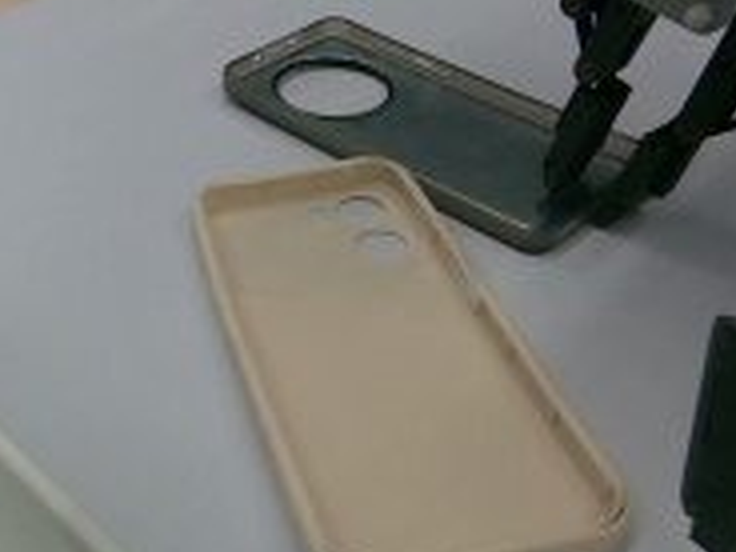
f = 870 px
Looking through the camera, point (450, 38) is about 17.7 inches away.
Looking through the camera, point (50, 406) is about 9.7 inches away.
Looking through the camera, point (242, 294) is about 11.6 inches away.
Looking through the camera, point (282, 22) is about 17.9 inches away.
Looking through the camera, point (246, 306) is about 11.4 inches away.
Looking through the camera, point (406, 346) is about 11.1 inches away.
